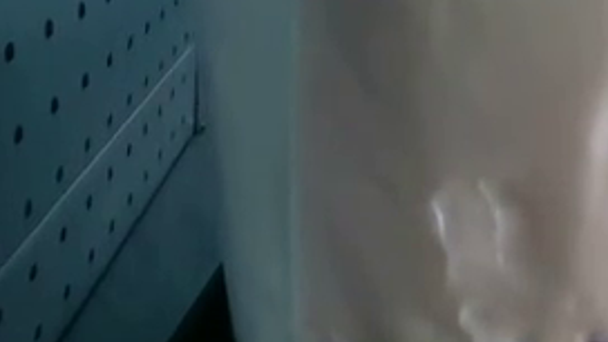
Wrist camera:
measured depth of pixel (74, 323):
30.5 centimetres
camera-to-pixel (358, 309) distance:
6.6 centimetres
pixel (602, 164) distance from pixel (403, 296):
2.1 centimetres
